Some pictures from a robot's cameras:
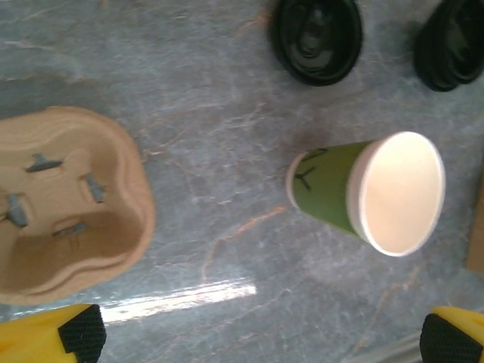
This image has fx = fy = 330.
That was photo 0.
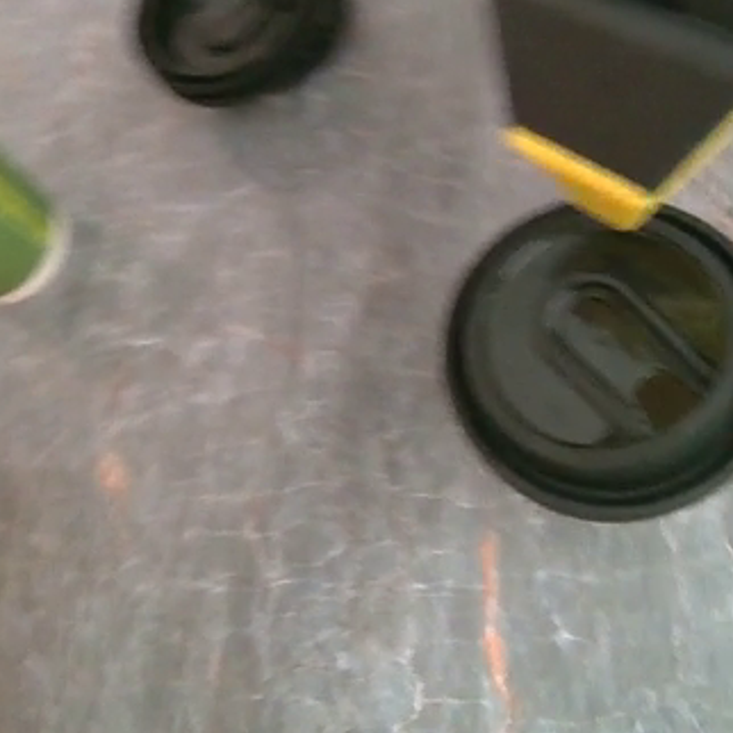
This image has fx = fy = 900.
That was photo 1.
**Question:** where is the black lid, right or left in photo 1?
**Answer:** left

